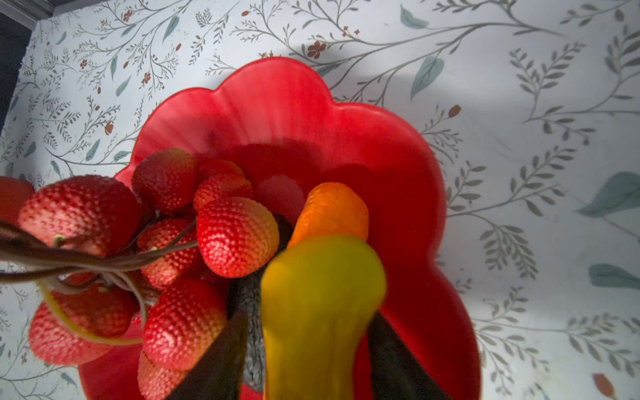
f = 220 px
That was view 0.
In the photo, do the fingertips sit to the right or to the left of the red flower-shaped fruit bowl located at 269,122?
Right.
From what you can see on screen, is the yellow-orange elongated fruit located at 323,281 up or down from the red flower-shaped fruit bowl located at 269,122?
Down.
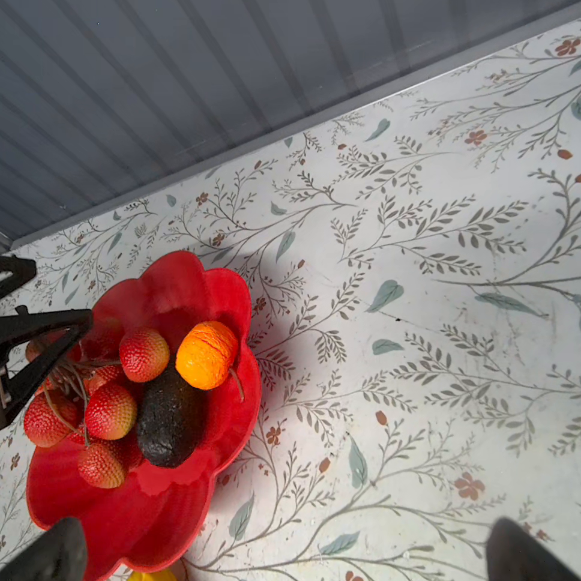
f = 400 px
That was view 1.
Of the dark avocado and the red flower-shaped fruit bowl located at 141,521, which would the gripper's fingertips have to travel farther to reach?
The red flower-shaped fruit bowl.
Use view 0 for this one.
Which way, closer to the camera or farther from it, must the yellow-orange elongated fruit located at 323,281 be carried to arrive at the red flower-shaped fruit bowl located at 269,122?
Farther.
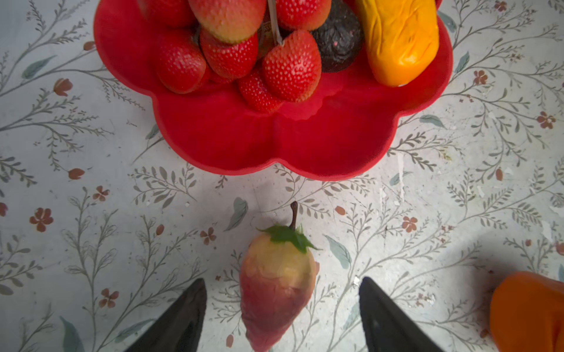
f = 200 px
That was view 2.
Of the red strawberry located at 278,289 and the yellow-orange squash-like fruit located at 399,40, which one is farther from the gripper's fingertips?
The yellow-orange squash-like fruit.
